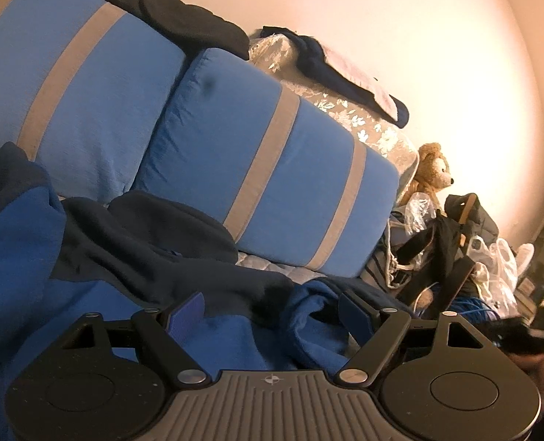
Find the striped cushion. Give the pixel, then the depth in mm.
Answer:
(267,179), 472 mm

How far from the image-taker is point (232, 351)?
272mm

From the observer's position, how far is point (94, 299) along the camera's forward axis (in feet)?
0.648

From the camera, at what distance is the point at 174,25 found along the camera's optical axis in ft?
1.163

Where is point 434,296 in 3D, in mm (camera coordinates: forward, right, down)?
(598, 429, 195)

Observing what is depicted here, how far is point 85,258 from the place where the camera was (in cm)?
22.6

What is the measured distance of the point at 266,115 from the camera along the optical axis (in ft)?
1.467

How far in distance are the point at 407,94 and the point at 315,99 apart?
1.829 feet

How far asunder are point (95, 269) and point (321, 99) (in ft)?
1.889

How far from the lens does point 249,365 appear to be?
0.880 feet

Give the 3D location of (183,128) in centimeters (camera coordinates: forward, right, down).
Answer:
(39.0, -13.8, -14.6)

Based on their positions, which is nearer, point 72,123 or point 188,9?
point 72,123

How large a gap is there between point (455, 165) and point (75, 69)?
1512 millimetres

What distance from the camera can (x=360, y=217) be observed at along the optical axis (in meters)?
0.606

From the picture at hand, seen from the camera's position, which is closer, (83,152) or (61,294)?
(61,294)

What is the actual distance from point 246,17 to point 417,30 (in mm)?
675

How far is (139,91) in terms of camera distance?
1.133 feet
